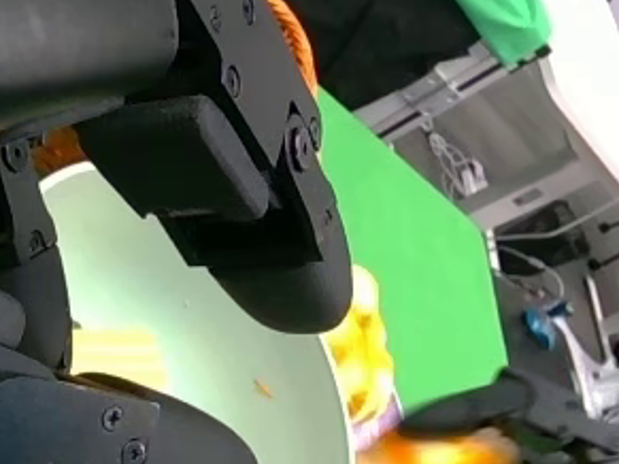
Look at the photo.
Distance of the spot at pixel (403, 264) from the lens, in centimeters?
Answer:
75.0 cm
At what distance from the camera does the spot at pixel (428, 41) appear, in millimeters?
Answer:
1196 mm
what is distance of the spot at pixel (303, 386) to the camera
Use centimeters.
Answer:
41.4 cm
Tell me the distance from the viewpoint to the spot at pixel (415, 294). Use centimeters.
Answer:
74.4 cm
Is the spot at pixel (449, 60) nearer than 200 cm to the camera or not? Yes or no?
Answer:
yes
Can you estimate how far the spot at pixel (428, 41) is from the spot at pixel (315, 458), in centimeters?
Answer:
89.2 cm
